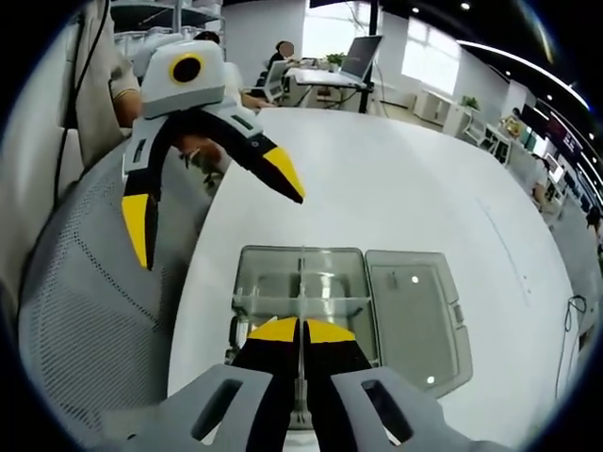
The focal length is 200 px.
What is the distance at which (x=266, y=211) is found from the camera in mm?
281

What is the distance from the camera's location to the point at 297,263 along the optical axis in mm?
202

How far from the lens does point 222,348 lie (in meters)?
0.16

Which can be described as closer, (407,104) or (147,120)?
(147,120)

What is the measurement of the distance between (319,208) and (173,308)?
249 millimetres

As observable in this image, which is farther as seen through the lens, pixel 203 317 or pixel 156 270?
pixel 156 270

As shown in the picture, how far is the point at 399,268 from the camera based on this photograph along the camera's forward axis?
197 mm

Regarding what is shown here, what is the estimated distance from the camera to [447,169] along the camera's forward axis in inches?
16.42

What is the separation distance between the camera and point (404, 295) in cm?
17.8

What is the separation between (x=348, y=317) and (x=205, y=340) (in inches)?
5.86

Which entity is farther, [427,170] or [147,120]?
[427,170]

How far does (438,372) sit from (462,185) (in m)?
0.45

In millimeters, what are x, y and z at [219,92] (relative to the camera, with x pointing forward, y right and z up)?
(138, -76, 125)

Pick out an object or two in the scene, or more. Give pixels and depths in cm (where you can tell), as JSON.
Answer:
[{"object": "box", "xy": [242, 283], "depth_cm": 16.7}, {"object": "clear divider", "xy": [301, 283]}]

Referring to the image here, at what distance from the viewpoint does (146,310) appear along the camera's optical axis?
166 millimetres

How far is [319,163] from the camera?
0.37 m

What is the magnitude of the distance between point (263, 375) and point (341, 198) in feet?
0.92

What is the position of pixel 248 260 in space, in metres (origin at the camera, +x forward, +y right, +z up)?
(0.185, -0.052, -0.029)
